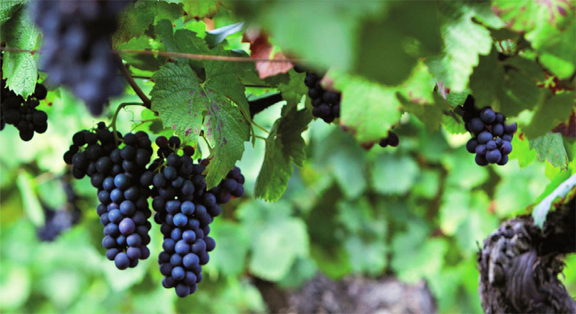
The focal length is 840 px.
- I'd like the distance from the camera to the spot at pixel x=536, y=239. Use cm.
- It's 94.3 cm away.
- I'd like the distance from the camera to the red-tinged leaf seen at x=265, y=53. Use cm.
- It's 73.3 cm away.
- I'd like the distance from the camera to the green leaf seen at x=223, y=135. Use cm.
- It's 78.3 cm away.
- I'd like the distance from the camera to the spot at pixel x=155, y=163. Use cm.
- It's 83.5 cm away.
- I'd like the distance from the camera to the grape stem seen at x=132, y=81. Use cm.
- It's 77.4 cm away.
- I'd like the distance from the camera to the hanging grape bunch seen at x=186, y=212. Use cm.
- It's 80.6 cm away.
